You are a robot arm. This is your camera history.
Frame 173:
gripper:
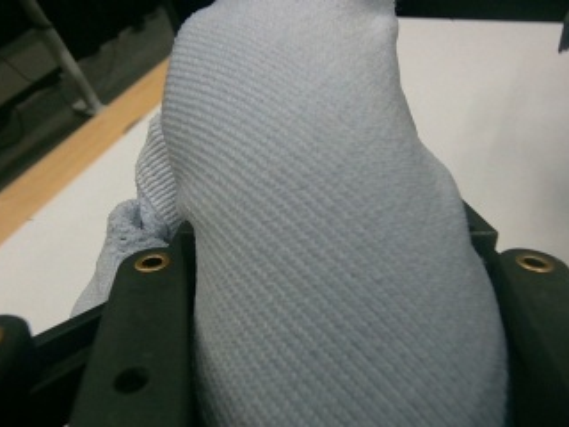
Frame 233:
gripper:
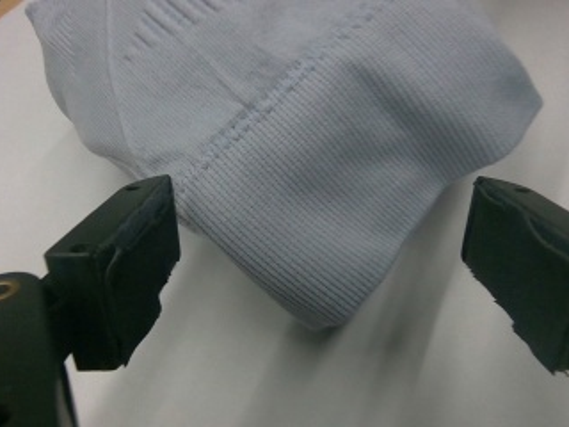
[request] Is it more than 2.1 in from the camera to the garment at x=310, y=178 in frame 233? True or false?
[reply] true
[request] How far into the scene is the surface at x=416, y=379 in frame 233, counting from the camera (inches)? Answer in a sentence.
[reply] The image puts the surface at x=416, y=379 in frame 233 at a depth of 4.5 in.
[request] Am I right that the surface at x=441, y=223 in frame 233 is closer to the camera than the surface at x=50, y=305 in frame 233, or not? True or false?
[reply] false
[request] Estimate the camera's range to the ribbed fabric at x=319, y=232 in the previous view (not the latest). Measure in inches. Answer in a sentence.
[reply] Seen from the camera, the ribbed fabric at x=319, y=232 in the previous view (not the latest) lies at a depth of 2.7 in.
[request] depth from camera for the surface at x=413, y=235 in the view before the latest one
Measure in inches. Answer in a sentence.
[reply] In camera coordinates, the surface at x=413, y=235 in the view before the latest one has a depth of 2.8 in.
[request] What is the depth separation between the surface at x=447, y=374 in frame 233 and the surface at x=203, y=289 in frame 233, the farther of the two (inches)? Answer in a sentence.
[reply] From the viewpoint, the surface at x=203, y=289 in frame 233 is farther than the surface at x=447, y=374 in frame 233 by approximately 1.3 in.
